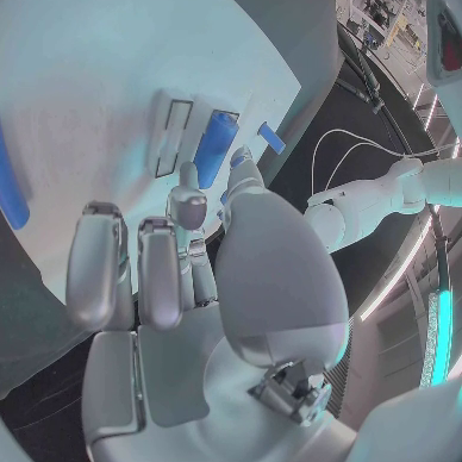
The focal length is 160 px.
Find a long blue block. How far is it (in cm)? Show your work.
Location: (213, 147)
Opposite edges: (200, 143), (225, 155)
Apparent size = √((225 - 200)² + (155 - 143)²) = 28 px
True size ≈ 2.4 cm
Distance from the camera = focal length × true size / apparent size = 160 × 2.4 / 28 = 13.7 cm
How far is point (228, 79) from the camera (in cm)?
12.5
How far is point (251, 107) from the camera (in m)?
0.18
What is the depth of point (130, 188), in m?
0.12
